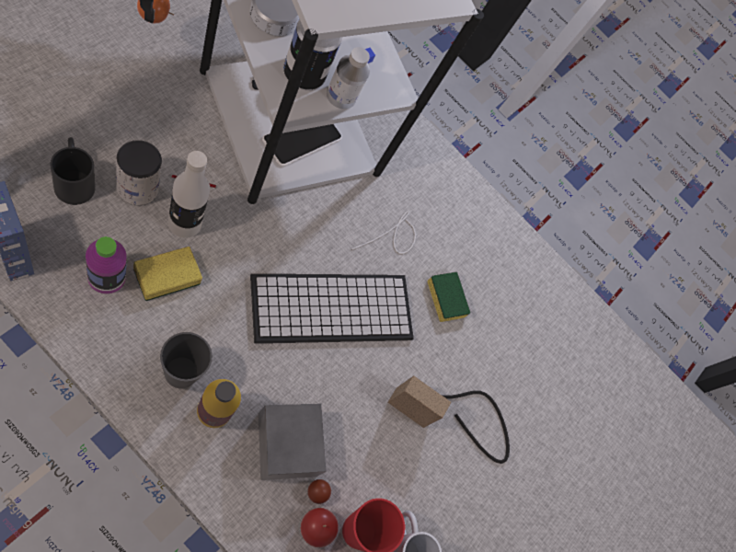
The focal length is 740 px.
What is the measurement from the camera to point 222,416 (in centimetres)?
115.2

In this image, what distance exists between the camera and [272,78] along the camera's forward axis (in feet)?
4.043

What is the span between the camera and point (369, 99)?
1.277 meters

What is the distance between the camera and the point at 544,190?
2.567 meters

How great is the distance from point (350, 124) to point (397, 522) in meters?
0.794

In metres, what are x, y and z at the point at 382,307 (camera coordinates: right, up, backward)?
(0.027, -0.060, -1.398)

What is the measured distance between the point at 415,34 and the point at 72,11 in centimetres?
146.0

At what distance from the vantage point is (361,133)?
1535 mm

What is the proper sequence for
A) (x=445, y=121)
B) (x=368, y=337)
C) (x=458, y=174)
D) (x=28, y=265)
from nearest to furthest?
(x=28, y=265) < (x=368, y=337) < (x=458, y=174) < (x=445, y=121)

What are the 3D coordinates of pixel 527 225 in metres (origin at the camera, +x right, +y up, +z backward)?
(0.344, 0.108, -1.596)

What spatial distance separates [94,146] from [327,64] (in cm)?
48.0

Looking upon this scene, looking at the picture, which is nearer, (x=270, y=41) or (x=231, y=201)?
(x=270, y=41)

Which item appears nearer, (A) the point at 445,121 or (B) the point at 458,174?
(B) the point at 458,174

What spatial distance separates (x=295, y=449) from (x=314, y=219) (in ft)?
1.512

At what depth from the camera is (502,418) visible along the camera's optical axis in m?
1.400

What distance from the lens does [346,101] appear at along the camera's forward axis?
1.234 meters

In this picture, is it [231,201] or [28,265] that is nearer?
[28,265]

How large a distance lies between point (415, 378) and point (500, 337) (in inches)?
10.52

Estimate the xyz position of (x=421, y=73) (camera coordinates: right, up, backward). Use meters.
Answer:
(0.189, 0.711, -2.597)

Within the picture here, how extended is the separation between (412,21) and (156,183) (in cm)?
54.0

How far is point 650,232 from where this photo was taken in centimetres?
264.7

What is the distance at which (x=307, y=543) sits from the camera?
1.190m

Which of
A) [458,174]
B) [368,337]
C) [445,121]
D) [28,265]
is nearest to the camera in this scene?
[28,265]
